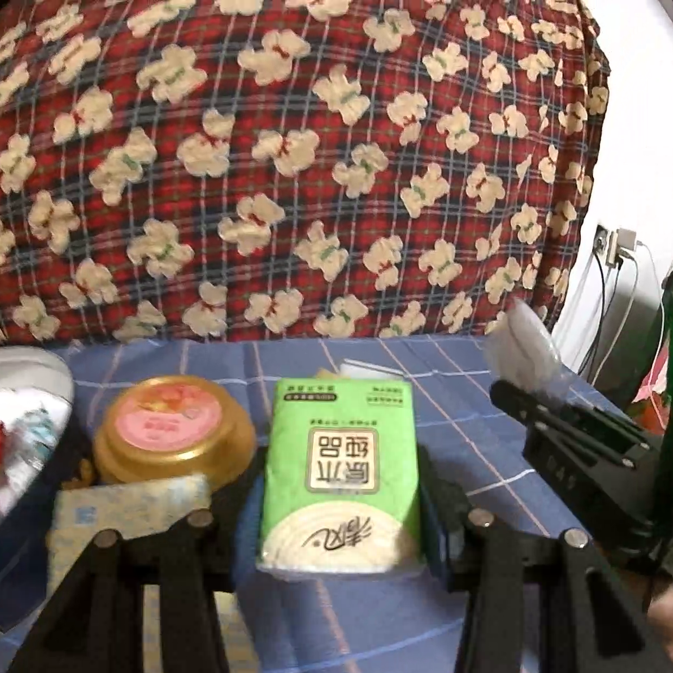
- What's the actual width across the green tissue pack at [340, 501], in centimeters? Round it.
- 5 cm.
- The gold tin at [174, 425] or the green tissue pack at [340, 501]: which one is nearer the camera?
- The green tissue pack.
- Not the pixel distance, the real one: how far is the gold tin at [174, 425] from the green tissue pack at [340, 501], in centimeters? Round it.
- 15 cm.
